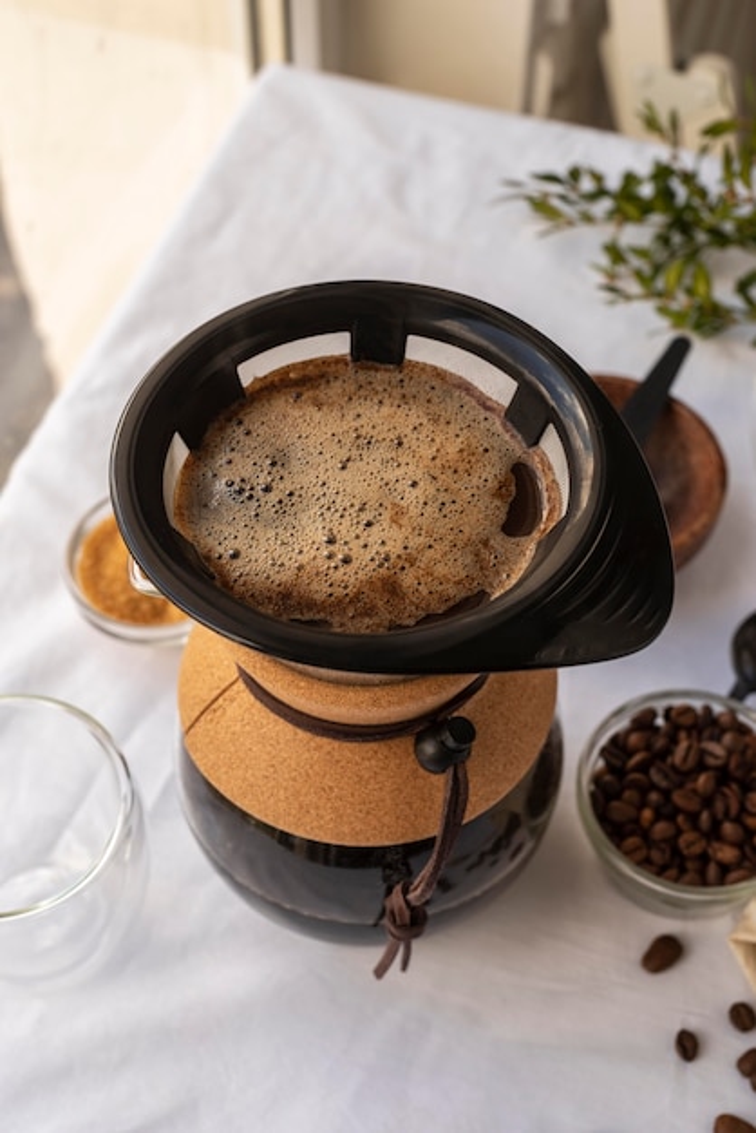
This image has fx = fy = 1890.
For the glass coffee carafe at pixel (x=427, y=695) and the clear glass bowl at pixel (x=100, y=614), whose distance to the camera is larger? clear glass bowl
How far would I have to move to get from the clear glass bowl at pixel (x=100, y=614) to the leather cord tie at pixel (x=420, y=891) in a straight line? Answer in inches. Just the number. 7.2
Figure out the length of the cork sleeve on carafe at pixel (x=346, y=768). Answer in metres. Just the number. 0.093
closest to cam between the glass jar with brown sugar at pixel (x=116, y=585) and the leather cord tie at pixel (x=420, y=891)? leather cord tie
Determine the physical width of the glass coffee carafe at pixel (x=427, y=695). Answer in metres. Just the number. 0.125
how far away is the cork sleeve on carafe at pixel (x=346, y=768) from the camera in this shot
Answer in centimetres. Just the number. 49.3
